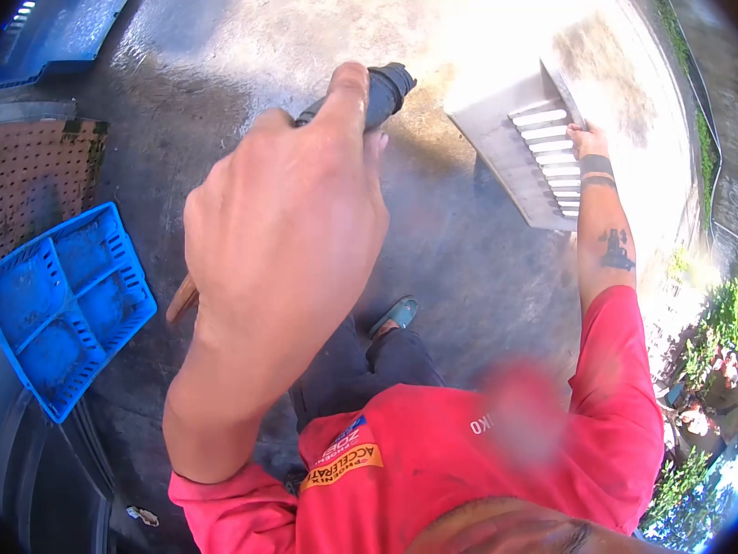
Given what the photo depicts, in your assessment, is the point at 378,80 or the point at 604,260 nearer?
the point at 378,80

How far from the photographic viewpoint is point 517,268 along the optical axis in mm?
1357

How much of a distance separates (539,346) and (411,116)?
1692mm

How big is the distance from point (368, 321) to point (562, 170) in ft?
3.105

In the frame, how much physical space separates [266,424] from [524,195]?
1.551 meters

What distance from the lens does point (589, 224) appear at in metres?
0.288

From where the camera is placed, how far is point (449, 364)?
146.3 centimetres

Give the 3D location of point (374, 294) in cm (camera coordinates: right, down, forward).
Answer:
(2.2, 7.3, 118.2)

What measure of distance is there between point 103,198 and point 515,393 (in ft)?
8.855

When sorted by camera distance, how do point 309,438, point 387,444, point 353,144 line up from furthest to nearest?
point 309,438 → point 387,444 → point 353,144

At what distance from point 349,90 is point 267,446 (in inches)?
65.94

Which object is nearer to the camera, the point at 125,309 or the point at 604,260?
the point at 604,260

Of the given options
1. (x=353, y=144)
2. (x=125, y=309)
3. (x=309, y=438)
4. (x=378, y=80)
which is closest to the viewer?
(x=353, y=144)

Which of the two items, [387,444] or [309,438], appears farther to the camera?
[309,438]

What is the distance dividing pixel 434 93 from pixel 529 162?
0.503 meters

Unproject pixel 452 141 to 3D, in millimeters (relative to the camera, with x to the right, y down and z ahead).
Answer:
(328, -529, 992)

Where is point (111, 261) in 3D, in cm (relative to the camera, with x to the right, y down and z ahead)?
(-99.0, -6.0, 76.0)

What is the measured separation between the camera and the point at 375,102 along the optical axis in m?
0.134

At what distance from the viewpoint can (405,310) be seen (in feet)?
4.033

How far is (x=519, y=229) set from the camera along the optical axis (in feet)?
4.155

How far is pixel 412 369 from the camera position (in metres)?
0.676

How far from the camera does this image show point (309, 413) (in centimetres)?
50.6

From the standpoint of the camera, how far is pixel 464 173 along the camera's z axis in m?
1.058
